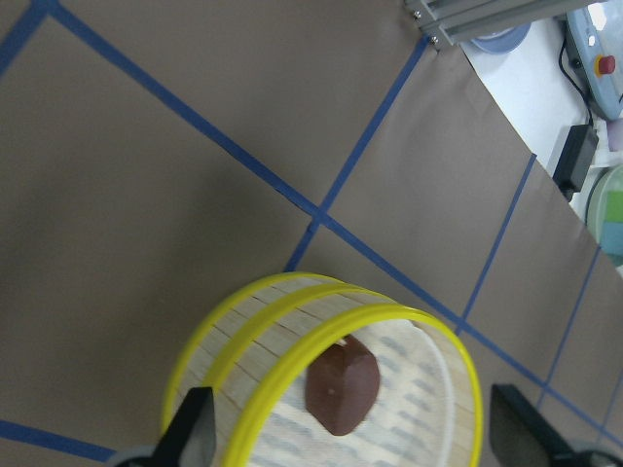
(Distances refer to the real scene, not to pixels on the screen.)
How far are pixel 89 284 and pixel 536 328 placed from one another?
0.563 meters

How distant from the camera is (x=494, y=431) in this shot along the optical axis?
14.3 cm

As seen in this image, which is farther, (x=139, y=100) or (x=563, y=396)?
(x=563, y=396)

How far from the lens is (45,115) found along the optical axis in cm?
27.9

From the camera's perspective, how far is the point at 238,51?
0.342 m

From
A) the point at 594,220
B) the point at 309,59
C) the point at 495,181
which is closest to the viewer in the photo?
the point at 309,59

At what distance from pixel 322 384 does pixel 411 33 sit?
335 millimetres

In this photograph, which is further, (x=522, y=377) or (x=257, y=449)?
(x=522, y=377)

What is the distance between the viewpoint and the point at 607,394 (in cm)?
76.5

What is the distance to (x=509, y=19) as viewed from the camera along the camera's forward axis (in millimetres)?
385

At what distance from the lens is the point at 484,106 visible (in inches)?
19.91

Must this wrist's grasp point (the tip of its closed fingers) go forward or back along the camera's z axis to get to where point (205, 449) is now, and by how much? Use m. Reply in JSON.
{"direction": "back", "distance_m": 0.026}

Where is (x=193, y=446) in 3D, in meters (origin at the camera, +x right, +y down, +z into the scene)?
(-0.033, 0.057, 0.121)

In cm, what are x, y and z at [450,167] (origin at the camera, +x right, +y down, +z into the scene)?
(14.5, -7.0, 48.6)

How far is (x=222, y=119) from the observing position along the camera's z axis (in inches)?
13.45

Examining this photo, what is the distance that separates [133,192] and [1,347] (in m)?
0.127

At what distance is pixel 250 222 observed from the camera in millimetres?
364

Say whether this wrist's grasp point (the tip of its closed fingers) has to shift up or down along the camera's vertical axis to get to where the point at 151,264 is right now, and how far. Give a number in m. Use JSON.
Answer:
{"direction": "up", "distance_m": 0.036}

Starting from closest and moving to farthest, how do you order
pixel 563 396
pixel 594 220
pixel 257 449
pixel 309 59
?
pixel 257 449 < pixel 309 59 < pixel 563 396 < pixel 594 220

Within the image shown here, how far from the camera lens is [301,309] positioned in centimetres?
30.1

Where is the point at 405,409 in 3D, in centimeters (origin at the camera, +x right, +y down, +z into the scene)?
(7.2, 14.2, 36.1)

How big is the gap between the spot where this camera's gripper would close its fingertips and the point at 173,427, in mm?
65

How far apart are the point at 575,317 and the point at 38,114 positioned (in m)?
0.717

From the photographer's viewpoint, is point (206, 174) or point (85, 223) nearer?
point (85, 223)

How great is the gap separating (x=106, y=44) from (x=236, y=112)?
0.319ft

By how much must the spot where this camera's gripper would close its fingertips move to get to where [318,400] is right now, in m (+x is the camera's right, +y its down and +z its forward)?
(-0.010, 0.051, 0.134)

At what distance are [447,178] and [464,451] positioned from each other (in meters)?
0.267
